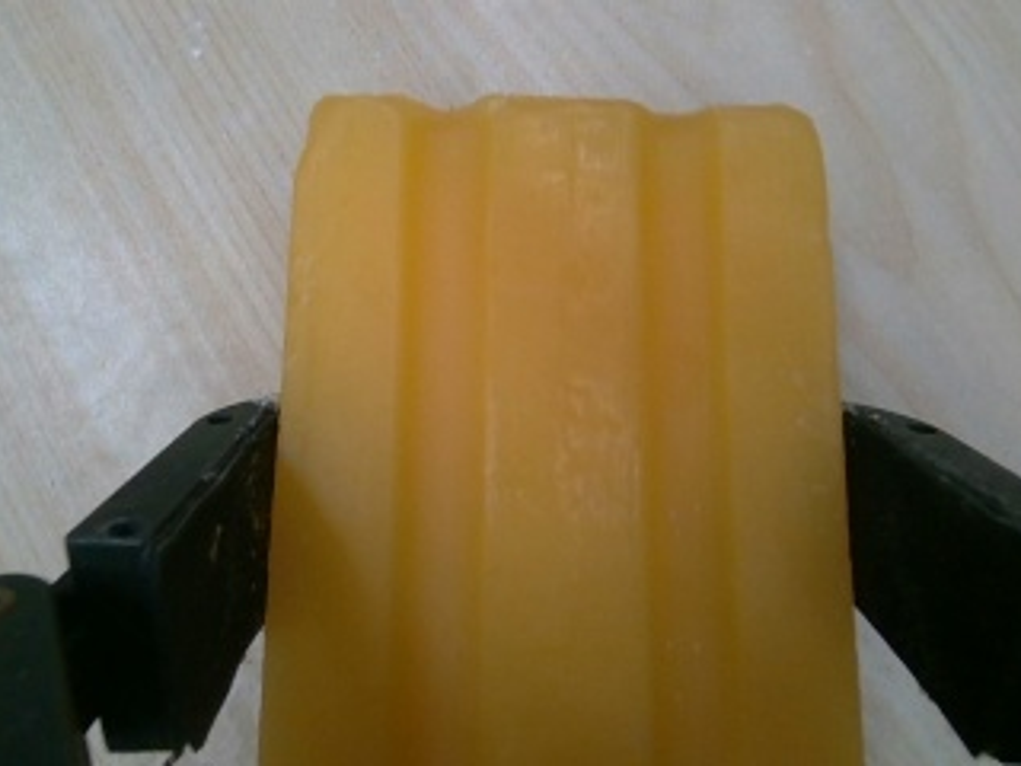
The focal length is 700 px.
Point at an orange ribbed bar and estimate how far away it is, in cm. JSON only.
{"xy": [559, 592], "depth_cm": 7.4}
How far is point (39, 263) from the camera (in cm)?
12.0
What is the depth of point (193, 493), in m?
0.069
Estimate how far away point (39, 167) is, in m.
0.123
